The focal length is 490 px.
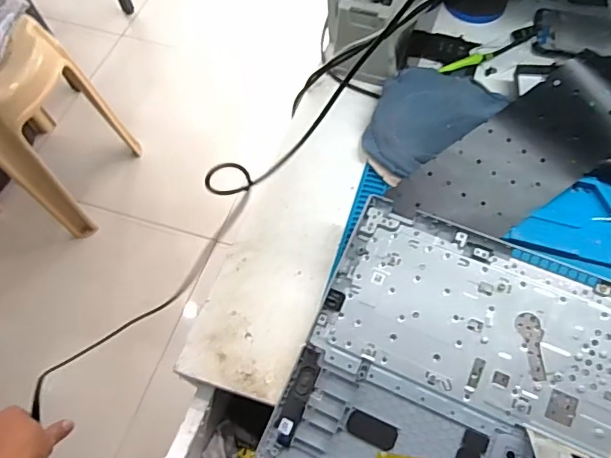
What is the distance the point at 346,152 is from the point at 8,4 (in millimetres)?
956

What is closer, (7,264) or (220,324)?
(220,324)

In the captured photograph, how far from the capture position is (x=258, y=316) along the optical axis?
0.443 metres

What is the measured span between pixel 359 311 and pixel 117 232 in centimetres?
109.0

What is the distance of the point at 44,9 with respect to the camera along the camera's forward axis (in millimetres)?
1806

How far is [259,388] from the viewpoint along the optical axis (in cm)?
41.7

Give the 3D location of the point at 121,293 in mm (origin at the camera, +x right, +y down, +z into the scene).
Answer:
(-472, 168, 1333)

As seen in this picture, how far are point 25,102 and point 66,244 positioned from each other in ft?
1.412

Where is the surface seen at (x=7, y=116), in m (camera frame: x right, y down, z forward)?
(-0.585, -0.221, 1.036)

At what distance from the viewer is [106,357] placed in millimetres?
1120

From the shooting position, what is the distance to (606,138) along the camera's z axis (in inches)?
17.82

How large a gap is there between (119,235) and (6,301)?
318mm

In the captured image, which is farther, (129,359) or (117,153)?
(117,153)

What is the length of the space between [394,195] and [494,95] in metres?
0.165

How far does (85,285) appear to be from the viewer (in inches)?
52.88

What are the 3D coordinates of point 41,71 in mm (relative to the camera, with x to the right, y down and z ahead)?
(-542, -326, 1079)

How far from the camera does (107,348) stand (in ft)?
3.680

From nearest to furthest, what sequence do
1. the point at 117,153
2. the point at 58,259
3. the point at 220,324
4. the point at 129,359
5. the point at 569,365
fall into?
the point at 569,365
the point at 220,324
the point at 129,359
the point at 58,259
the point at 117,153

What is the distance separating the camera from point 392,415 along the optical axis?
0.388 m

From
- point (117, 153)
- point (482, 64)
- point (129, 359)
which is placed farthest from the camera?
point (117, 153)

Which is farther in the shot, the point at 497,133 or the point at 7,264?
the point at 7,264

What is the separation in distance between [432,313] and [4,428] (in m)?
0.532

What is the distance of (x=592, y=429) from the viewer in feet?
1.153
